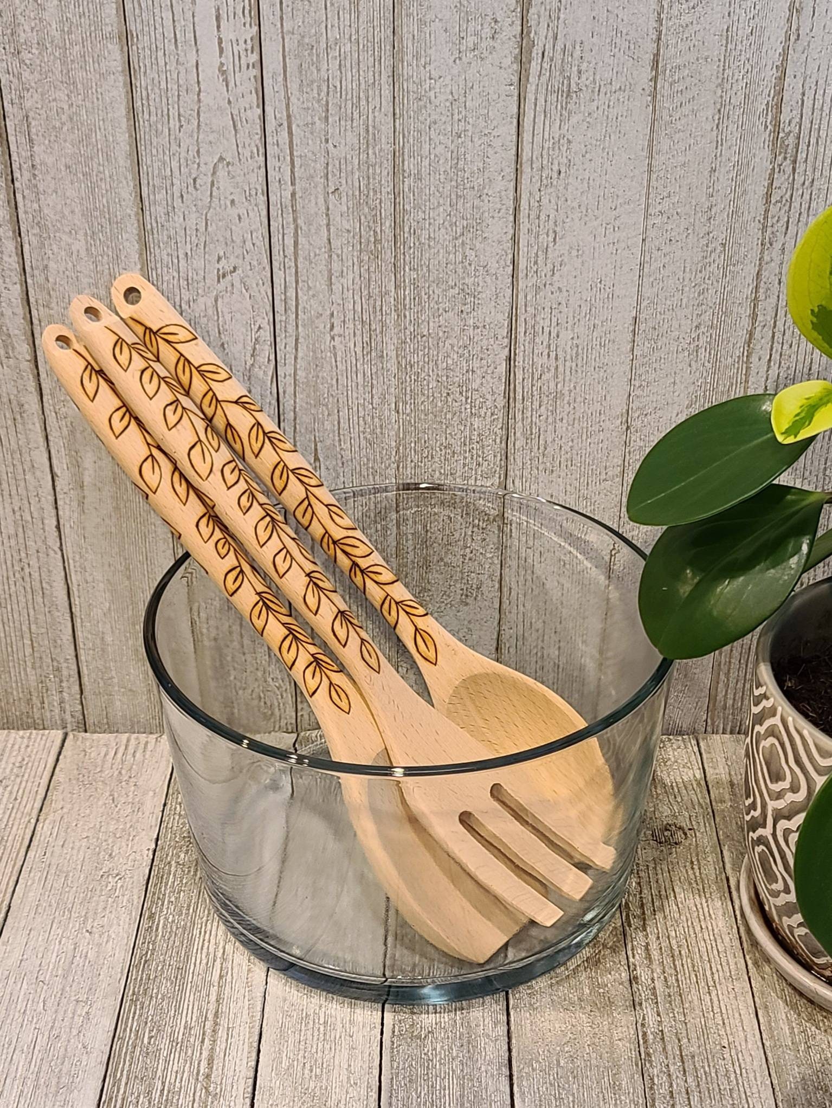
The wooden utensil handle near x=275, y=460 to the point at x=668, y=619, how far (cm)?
18.3 cm.
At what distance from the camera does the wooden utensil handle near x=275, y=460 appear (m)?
0.675 m.
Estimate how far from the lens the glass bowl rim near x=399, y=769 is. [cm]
57.3 cm.
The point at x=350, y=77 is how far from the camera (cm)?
64.3 cm.
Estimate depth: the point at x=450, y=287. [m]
0.683 m.
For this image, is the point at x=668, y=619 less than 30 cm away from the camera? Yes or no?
No.
